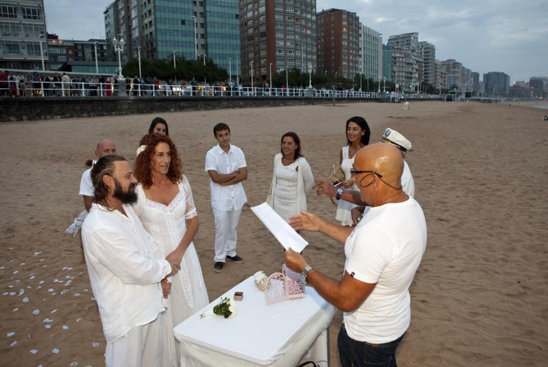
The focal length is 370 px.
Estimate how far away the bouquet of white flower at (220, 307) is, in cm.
262.9
